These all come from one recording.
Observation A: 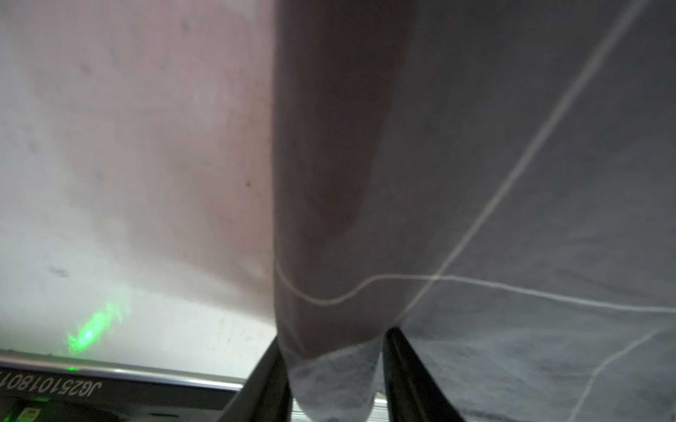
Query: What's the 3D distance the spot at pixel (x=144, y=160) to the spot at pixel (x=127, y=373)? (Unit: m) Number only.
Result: 0.135
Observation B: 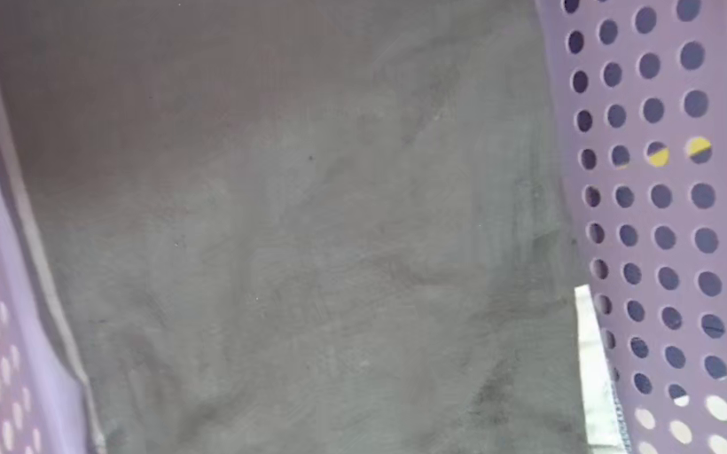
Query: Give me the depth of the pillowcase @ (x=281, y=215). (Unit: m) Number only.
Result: 0.208
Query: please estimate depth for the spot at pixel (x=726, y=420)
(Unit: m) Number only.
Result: 0.241
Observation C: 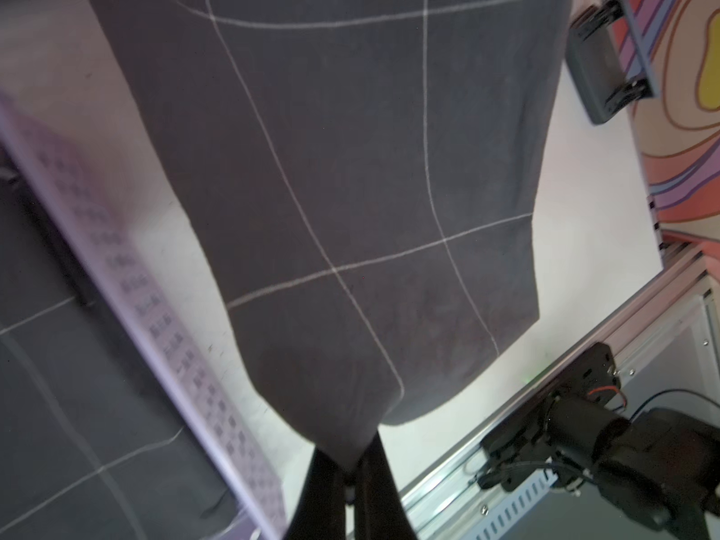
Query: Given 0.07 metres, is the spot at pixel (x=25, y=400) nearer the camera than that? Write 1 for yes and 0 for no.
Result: 0
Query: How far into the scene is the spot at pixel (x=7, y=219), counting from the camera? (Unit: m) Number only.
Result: 0.152
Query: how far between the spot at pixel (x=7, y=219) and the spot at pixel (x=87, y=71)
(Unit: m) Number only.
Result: 0.106
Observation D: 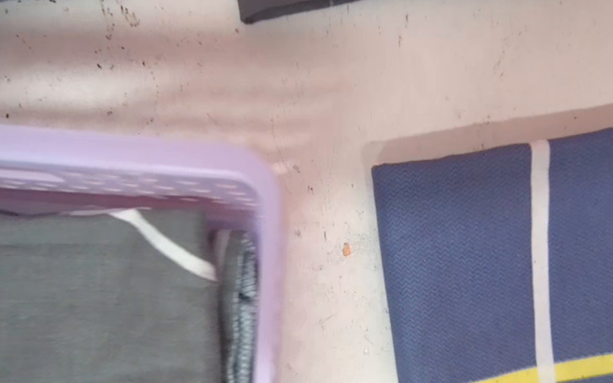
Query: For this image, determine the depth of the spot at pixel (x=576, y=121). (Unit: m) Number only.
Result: 0.228
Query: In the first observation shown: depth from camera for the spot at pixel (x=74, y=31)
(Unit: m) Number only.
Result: 0.038
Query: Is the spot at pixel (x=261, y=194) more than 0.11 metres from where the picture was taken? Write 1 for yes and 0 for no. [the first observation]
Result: 0
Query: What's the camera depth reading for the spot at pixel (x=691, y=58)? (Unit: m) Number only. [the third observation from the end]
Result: 0.230
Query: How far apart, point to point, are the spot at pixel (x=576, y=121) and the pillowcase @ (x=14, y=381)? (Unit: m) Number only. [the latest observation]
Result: 0.287
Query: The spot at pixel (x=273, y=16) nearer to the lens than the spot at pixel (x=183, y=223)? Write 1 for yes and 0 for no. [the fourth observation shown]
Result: 0
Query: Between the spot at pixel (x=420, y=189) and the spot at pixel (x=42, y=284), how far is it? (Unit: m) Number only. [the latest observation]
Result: 0.176
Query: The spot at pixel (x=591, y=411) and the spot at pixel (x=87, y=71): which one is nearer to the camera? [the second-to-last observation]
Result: spot at pixel (x=87, y=71)
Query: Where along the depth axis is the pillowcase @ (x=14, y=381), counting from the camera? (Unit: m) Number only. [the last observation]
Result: 0.196
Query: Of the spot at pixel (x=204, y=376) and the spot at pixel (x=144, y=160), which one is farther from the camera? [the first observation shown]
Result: spot at pixel (x=204, y=376)
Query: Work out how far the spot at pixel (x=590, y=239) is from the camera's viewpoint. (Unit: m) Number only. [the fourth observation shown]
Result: 0.207
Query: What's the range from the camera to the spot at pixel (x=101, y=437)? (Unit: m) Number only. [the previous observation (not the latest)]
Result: 0.178
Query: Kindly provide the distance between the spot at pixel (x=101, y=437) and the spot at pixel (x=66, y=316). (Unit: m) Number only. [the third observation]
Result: 0.072
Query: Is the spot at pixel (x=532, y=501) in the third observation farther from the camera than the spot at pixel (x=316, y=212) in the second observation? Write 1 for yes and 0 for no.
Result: 1
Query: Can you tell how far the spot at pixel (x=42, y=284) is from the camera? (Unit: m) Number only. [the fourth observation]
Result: 0.203
